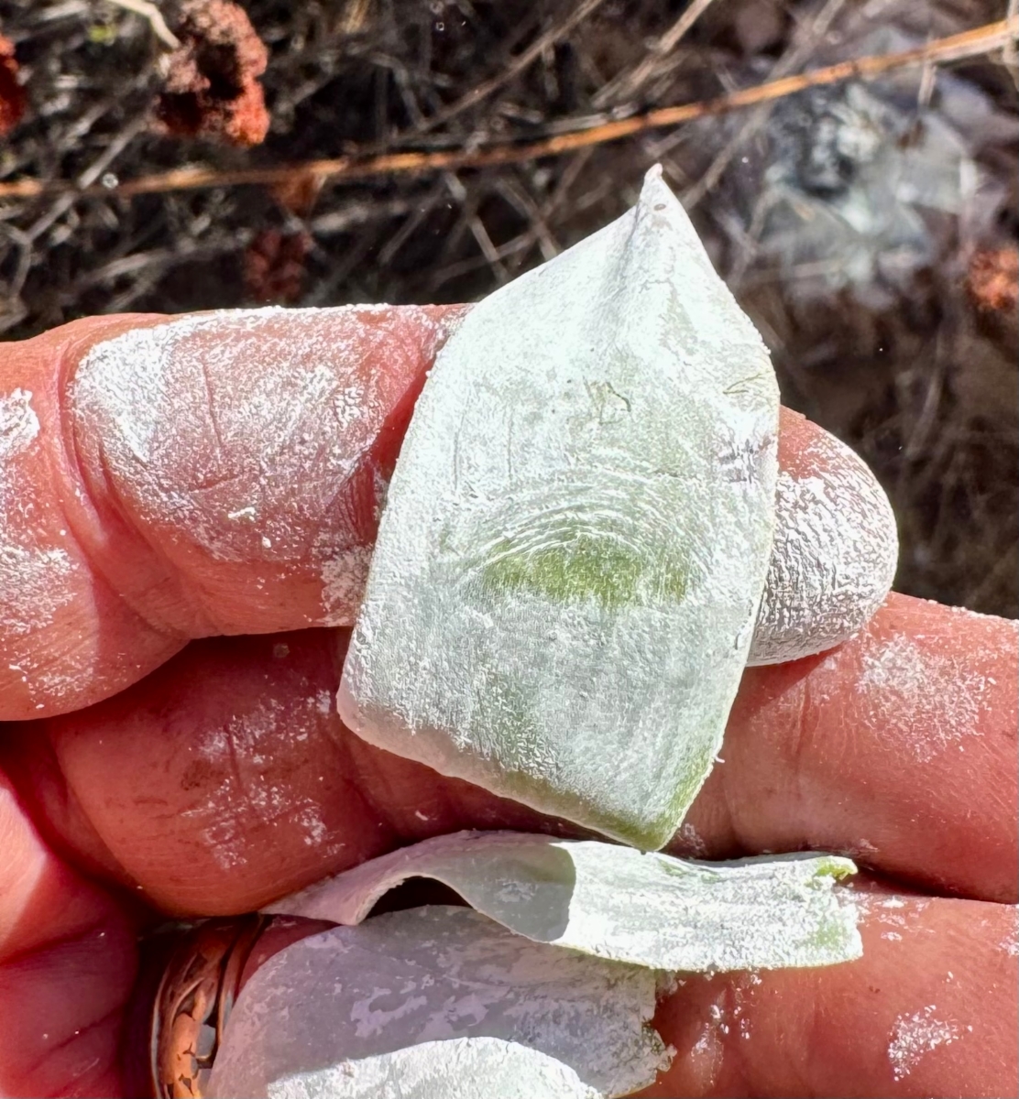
does the spot at pixel (997,938) sit further than 9cm away from the lens
(Y/N) Y
What is the distance between the camera and the broken leaf fragment located at (579,538), in centimetres? Just the number. 10.1
What depth would a depth sensor at the camera report for the spot at pixel (780,583), in centimetres? Just the number. 11.1
Tell me the distance from the viewpoint to the spot at pixel (14,673). [centimetres] Just the number. 11.2
What's the distance from my viewpoint to the spot at pixel (372,768), in centimetres? Just the number. 12.6
